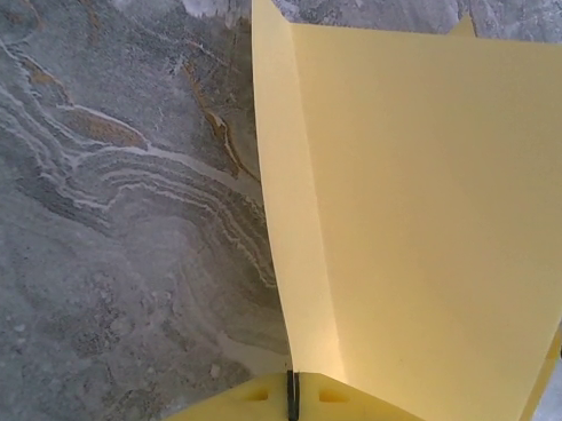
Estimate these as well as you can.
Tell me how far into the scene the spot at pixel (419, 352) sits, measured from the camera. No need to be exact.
Approximately 12 centimetres.

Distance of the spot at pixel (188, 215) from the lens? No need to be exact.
Close to 10 centimetres.

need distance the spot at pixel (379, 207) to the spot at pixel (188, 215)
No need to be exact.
About 5 centimetres, straight-line.

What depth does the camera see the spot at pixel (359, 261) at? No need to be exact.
Its depth is about 11 centimetres.

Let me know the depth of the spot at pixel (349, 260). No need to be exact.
Roughly 11 centimetres from the viewpoint.

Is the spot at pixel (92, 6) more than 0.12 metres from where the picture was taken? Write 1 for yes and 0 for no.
0

